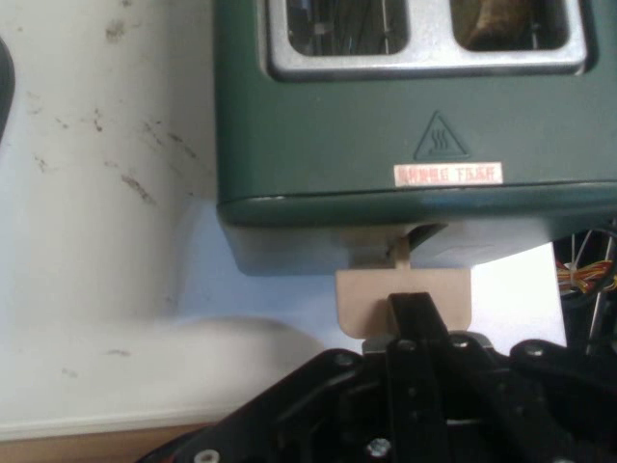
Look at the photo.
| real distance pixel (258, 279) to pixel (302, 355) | 0.05 m |
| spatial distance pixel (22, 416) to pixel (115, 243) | 0.09 m |
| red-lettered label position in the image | (448, 174) |
